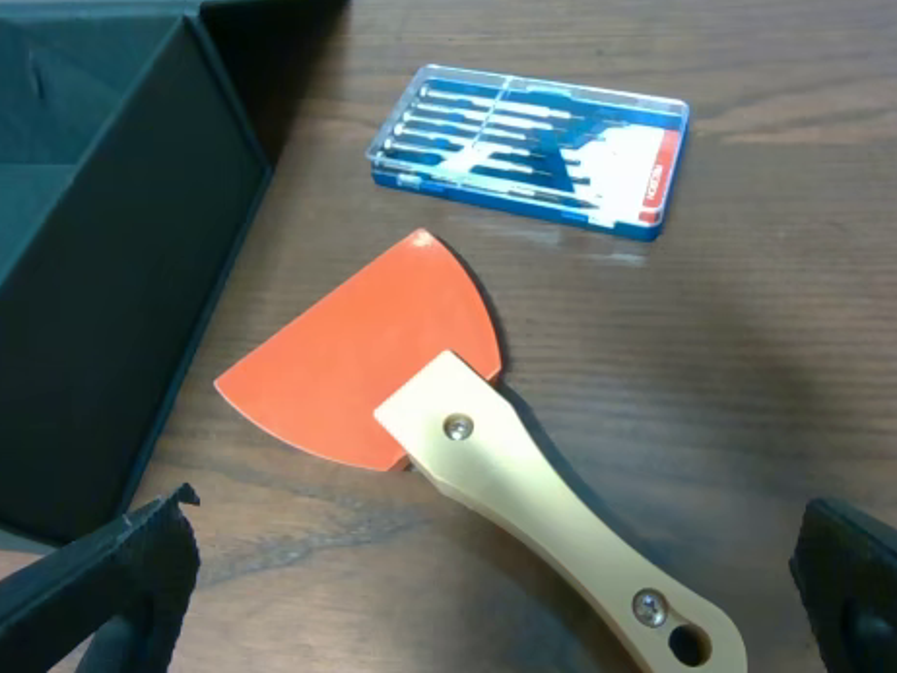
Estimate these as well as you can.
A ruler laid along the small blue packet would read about 13.0 cm.
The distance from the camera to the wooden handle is 20.4 cm.
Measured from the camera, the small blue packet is 27.5 cm away.
